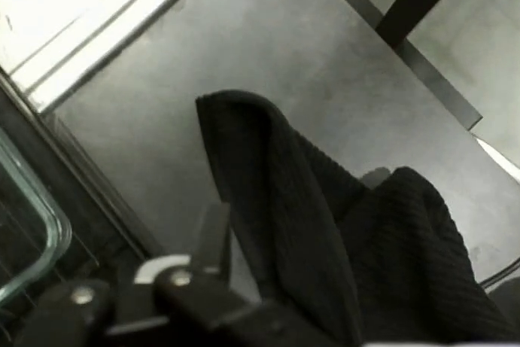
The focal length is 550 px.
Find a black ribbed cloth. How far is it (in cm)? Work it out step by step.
Pixel: (357, 257)
Edges: (214, 177), (505, 317)
Size in pixels = √((505 - 214)² + (317 - 177)²) = 323 px
Actual size ≈ 24.5 cm
Depth = focal length · actual size / size in pixels = 550 · 24.5 / 323 = 41.7 cm
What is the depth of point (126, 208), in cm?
46.5
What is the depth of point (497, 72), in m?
1.47
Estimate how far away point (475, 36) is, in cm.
147.1
